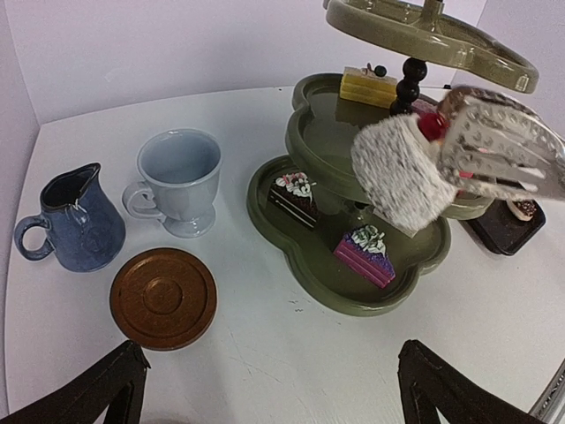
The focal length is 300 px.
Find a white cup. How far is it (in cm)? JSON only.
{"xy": [179, 162], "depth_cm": 32.1}
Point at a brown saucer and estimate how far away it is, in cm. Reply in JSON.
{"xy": [163, 298], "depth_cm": 27.6}
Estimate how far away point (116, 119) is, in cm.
46.3
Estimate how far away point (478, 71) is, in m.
0.149
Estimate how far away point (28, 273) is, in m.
0.264
